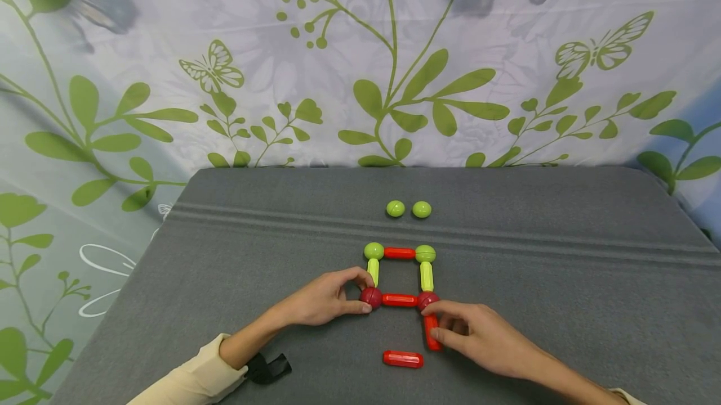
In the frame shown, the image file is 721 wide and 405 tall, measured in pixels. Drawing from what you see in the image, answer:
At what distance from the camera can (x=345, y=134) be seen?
556mm

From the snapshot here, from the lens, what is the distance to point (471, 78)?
1.400 feet

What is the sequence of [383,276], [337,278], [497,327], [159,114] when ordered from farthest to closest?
[159,114] > [383,276] > [337,278] > [497,327]

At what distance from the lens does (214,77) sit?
458 mm

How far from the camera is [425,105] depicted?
481 millimetres

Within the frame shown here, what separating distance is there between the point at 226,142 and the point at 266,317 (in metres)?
0.462

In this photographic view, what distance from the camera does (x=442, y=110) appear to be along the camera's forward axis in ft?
1.592

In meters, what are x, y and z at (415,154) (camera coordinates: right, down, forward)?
(0.131, -0.121, 0.585)

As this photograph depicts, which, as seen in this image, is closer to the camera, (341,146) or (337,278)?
(337,278)

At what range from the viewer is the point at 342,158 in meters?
0.615

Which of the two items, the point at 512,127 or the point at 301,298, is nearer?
the point at 301,298

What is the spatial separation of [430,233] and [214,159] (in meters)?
0.544

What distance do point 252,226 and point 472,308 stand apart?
0.415 meters

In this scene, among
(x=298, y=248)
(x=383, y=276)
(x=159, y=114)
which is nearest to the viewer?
(x=383, y=276)

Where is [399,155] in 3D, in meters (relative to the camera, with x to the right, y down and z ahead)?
(0.097, -0.120, 0.592)

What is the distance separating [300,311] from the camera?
334 mm

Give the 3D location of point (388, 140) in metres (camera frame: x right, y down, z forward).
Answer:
(0.069, -0.149, 0.562)

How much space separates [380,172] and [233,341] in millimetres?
440

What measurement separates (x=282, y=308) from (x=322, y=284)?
0.061 meters

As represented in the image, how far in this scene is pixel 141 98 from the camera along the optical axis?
499 mm

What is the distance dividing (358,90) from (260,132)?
0.233 meters

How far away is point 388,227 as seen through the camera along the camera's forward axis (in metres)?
0.504

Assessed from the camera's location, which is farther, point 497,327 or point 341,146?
point 341,146
